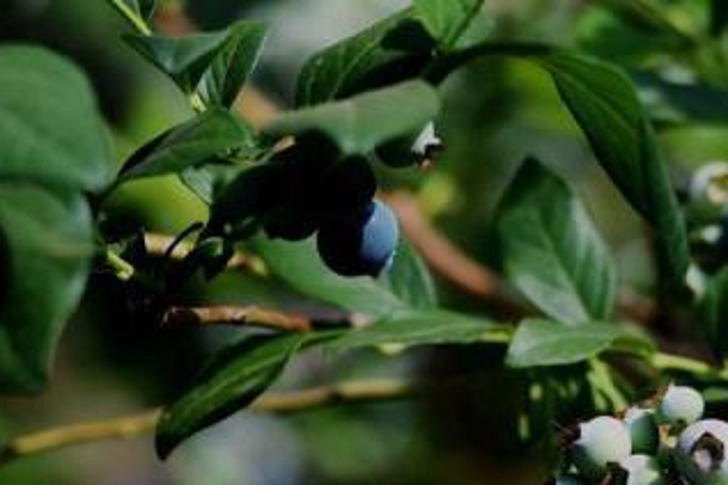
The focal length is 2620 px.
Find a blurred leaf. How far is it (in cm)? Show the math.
Position in the image: (625, 150)
Edges: (572, 54), (683, 288)
Apparent size = √((683 - 572)² + (288 - 54)²) = 259 px
Real size ≈ 4.4 cm
Depth = focal length · real size / apparent size = 2620 · 4.4 / 259 = 44.5 cm
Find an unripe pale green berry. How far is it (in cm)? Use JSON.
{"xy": [713, 456], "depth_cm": 42.5}
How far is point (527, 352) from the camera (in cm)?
45.0
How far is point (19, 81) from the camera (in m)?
0.363
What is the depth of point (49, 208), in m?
0.360
